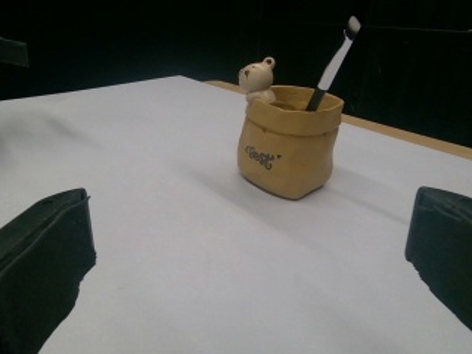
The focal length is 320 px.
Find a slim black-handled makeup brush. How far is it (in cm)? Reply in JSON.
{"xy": [353, 27], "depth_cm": 17.5}
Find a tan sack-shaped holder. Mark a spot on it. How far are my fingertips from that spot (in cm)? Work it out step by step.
Where the fingertips would meet: at (244, 195), depth ≈ 11.2 cm
Tan sack-shaped holder: at (288, 137), depth ≈ 24.5 cm
Ahead = object depth - fingertip depth = 24.5 - 11.2 = 13.3 cm
Right of the fingertips ≈ 4.4 cm
Down from the fingertips ≈ -3.6 cm
Total distance = √(ahead² + right² + down²) = √(13.3² + 4.4² + (-3.6)²) = 14.5 cm
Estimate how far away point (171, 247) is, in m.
0.218
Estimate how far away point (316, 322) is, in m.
0.167
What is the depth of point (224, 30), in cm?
152.2
